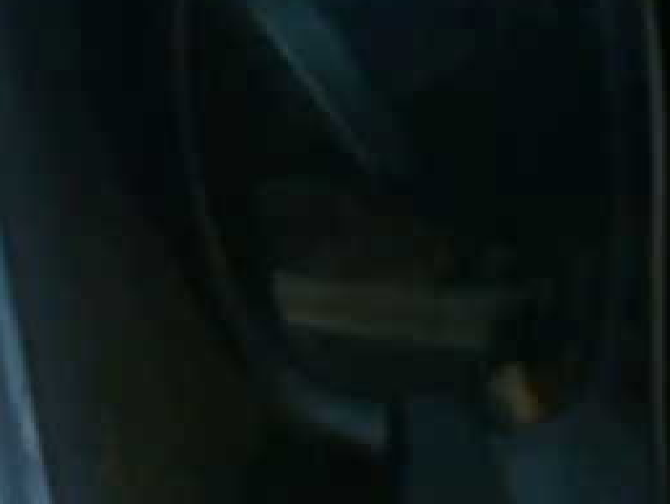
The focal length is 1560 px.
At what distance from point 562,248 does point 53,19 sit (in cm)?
5.7

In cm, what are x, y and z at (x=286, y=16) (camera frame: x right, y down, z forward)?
(-0.5, -2.3, 15.4)

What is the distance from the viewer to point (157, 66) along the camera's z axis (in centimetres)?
14.9

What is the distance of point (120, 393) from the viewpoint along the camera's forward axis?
0.483 feet

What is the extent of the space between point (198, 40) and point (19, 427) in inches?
1.62

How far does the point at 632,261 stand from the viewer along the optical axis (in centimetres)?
16.5

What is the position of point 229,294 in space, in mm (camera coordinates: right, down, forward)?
(-10, 4, 152)

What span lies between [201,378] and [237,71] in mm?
30

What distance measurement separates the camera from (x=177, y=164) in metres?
0.150

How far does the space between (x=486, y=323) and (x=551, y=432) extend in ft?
0.043

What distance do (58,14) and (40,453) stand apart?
4.1 cm

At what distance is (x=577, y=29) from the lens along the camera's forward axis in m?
0.162

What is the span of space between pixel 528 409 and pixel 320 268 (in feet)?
0.086

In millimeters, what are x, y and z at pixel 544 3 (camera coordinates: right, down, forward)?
(21, -25, 161)

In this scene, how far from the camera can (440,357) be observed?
16.0 centimetres

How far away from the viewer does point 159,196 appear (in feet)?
0.490

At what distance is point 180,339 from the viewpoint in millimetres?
150

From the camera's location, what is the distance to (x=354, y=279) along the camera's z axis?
0.157 meters
